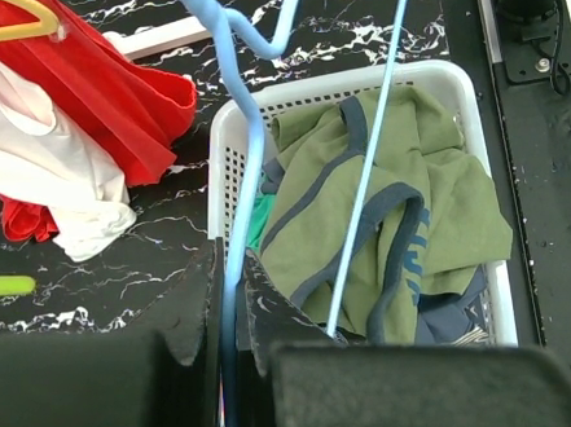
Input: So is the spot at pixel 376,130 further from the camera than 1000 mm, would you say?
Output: No
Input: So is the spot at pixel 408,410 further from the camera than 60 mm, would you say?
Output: No
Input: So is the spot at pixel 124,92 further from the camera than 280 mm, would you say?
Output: Yes
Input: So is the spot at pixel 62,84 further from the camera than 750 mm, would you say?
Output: No
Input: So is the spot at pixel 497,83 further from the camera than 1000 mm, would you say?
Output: No
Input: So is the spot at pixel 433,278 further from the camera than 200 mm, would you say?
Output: Yes
